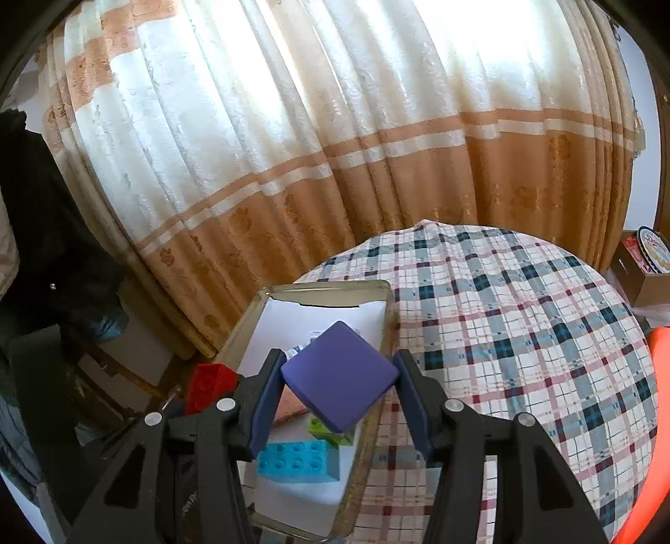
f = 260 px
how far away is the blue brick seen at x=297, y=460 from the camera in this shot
I'd say 6.7 in.
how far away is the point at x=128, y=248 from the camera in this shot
I'd say 31.6 in.
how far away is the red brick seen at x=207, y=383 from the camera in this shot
I'd say 6.6 in.
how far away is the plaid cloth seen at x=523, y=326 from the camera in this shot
I'd say 9.4 in.
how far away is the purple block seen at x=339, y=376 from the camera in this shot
I'd say 4.0 in.
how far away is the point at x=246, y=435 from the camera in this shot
I'd say 2.6 in.
